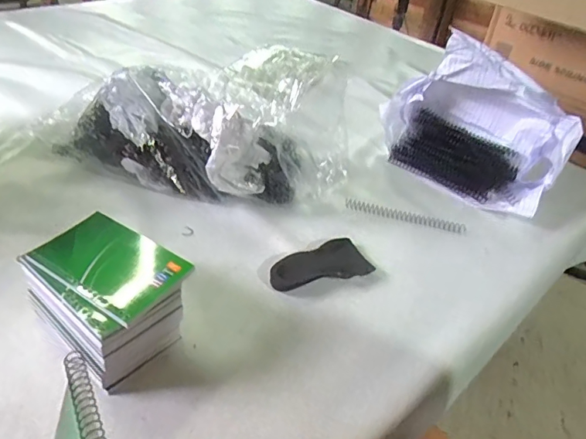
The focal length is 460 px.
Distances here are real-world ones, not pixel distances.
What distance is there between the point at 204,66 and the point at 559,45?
64.0cm

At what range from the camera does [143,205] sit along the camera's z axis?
595mm

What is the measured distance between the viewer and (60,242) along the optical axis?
435 mm

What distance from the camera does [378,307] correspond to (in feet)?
1.653

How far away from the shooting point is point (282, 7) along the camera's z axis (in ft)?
4.177

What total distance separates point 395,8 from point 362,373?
86.92 inches

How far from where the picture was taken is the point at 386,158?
0.727m

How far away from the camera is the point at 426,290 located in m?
0.534

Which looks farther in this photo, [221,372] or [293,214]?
[293,214]

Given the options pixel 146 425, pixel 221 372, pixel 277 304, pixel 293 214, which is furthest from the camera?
pixel 293 214

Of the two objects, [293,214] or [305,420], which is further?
[293,214]

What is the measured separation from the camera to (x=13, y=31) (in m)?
0.943

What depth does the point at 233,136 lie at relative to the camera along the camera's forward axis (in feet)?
1.774

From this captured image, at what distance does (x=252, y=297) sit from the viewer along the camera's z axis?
49.6 cm

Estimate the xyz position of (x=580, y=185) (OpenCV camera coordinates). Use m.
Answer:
(0.498, -0.060, 0.802)

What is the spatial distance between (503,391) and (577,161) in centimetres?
81.6

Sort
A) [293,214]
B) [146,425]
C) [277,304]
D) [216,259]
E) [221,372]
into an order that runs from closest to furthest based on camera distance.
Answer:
[146,425]
[221,372]
[277,304]
[216,259]
[293,214]

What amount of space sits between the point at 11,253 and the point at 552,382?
1.383 meters

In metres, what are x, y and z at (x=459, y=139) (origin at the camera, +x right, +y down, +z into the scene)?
(0.258, -0.124, 0.718)

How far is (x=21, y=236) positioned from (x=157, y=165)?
0.177m

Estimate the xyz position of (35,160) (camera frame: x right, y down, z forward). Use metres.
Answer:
(-0.356, -0.082, 0.640)

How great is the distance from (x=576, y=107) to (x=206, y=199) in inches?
23.77

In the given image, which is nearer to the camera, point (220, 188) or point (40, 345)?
point (40, 345)
